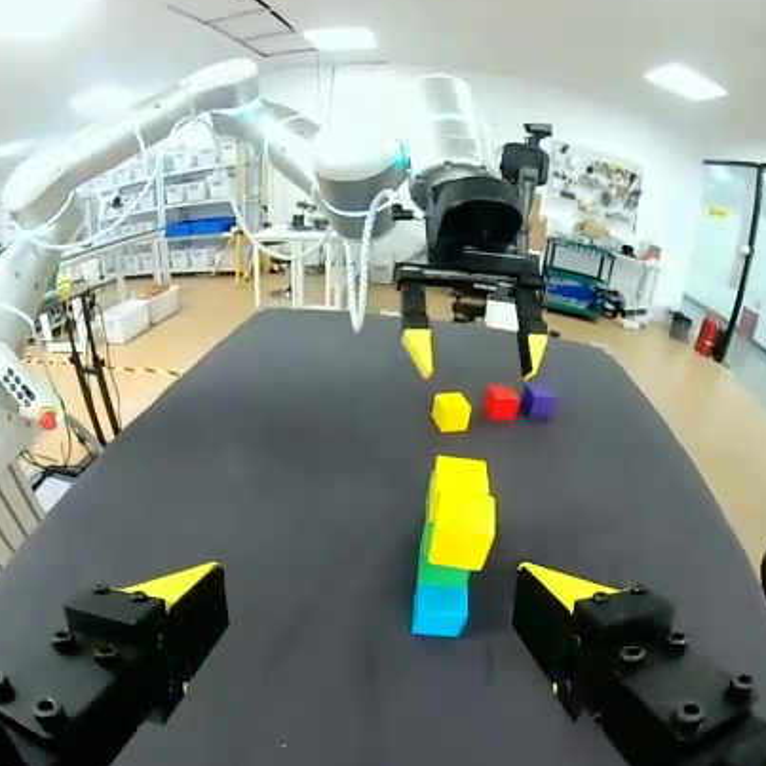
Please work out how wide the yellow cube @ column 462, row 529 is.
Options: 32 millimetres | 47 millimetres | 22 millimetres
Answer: 32 millimetres
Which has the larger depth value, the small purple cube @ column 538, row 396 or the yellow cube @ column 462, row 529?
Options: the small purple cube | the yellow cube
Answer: the small purple cube
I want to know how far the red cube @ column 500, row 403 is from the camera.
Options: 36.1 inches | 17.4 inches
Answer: 17.4 inches
